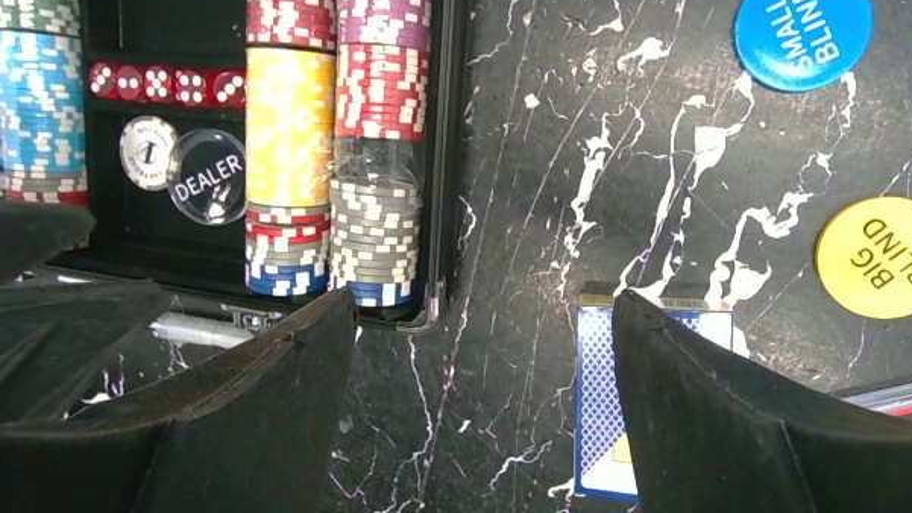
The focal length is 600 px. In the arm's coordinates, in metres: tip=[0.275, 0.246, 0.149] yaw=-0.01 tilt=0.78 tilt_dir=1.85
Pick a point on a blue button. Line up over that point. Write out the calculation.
Blue button: at (805, 23)
Going straight down, the gripper lands at: (560, 236)
Error right in the image ≈ 0.097 m
Error up in the image ≈ 0.090 m
Image right, in the arm's axes = (cos(yaw), sin(yaw)) = (cos(-0.01), sin(-0.01)) = (1.000, -0.010)
Image up, in the arm's axes = (-sin(yaw), cos(yaw)) = (0.010, 1.000)
Move = error right * image right + error up * image up = 0.097 * (1.000, -0.010) + 0.090 * (0.010, 1.000) = (0.098, 0.089) m
Target = tip + move = (0.275, 0.246) + (0.098, 0.089) = (0.373, 0.335) m
Length of the move = sqrt(0.098^2 + 0.089^2) = 0.132 m
Lined up to begin with (within 0.02 m)? 0.132 >= 0.02, so no
